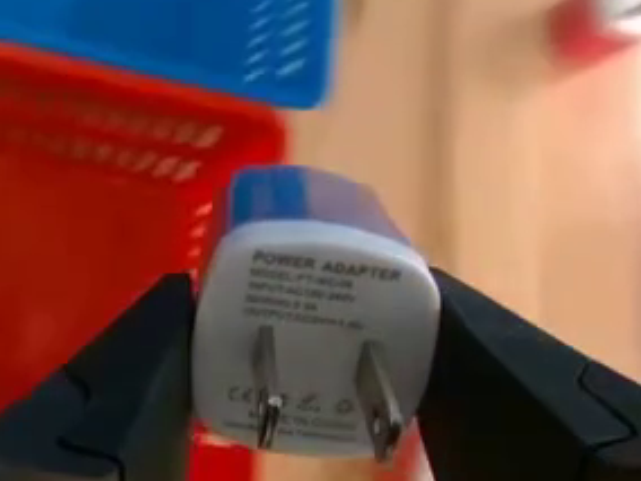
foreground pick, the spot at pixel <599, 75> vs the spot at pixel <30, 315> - The spot at pixel <30, 315>
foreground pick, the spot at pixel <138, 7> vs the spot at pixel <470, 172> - The spot at pixel <138, 7>
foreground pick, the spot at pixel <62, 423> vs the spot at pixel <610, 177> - The spot at pixel <62, 423>
